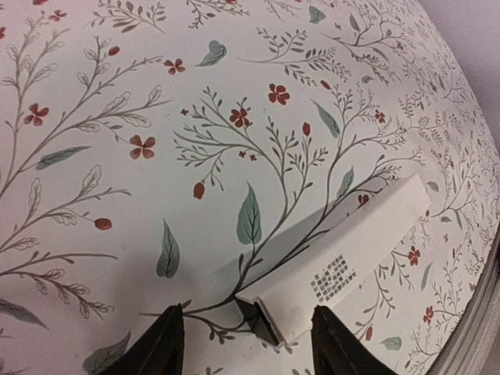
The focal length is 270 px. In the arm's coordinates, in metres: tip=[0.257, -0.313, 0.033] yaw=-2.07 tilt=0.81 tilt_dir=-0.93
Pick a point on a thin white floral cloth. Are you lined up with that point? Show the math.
Thin white floral cloth: at (188, 140)
Where the gripper would land if lowered vertically: (222, 305)
Offset right in the picture ≈ -0.020 m
Offset up in the picture ≈ 0.083 m
Picture right, in the arm's axes = (cos(yaw), sin(yaw)) = (cos(-2.07), sin(-2.07)) = (-0.479, -0.878)
Picture up, in the arm's axes = (-sin(yaw), cos(yaw)) = (0.878, -0.479)
Move = offset right × picture right + offset up × picture up = -0.020 × (-0.479, -0.878) + 0.083 × (0.878, -0.479) = (0.082, -0.022) m
Goal = tip + move = (0.257, -0.313) + (0.082, -0.022) = (0.339, -0.335) m
Length of the move = √(0.082² + (-0.022)²) = 0.085 m
Lined up (within 0.02 m)? 0.085 ≥ 0.02, so no
